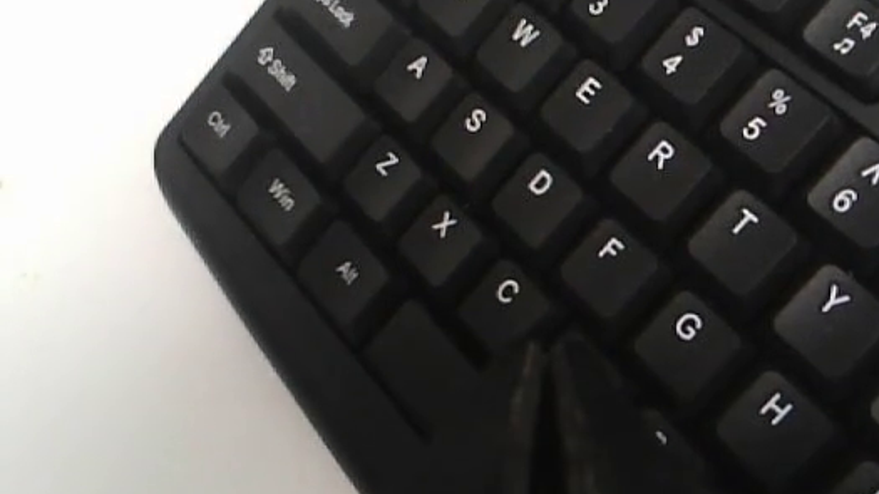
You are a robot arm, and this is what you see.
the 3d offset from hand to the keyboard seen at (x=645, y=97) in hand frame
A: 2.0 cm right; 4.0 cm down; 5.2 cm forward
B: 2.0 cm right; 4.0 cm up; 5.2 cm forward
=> B: 2.0 cm right; 4.0 cm up; 5.2 cm forward
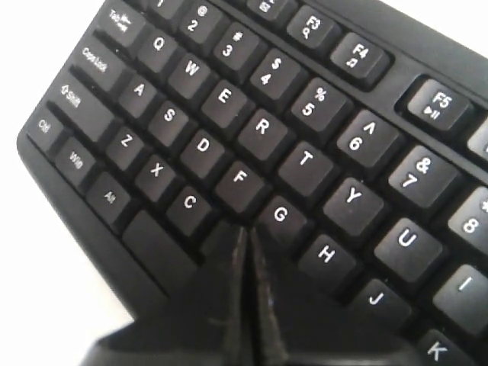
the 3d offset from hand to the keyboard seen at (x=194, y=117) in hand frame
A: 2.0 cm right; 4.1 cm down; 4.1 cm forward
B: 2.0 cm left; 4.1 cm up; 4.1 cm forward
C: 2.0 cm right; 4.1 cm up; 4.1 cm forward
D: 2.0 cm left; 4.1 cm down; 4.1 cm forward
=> B: 2.0 cm left; 4.1 cm up; 4.1 cm forward
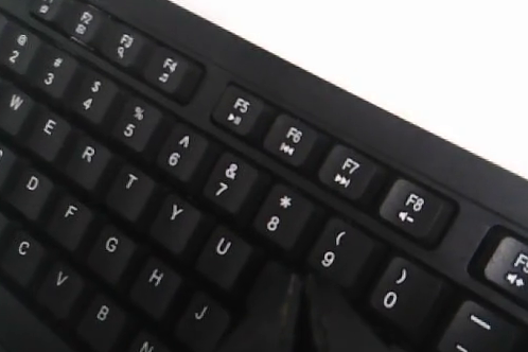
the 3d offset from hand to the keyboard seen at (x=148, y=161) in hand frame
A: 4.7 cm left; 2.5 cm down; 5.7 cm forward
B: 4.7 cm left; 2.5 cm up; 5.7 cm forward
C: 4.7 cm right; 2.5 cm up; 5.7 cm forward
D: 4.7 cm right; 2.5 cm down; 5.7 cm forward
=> B: 4.7 cm left; 2.5 cm up; 5.7 cm forward
